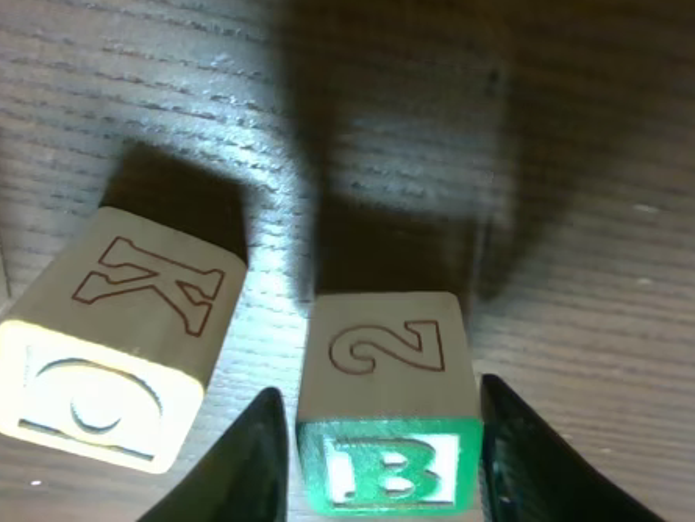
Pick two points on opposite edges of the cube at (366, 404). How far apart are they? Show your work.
True span ~ 2.9 cm
Edges: (299, 404), (477, 404)
Span in the image = 477 - 299 = 178 px
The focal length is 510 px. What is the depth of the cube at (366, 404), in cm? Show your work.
Depth = focal length * true span / span in the image = 510 * 2.9 / 178 = 8.3 cm
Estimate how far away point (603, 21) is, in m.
0.073
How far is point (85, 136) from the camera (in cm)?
8.5
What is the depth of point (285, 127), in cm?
8.4
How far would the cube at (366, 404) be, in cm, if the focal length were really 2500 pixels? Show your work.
Depth = focal length * true span / span in the image = 2500 * 2.9 / 178 = 40.7 cm
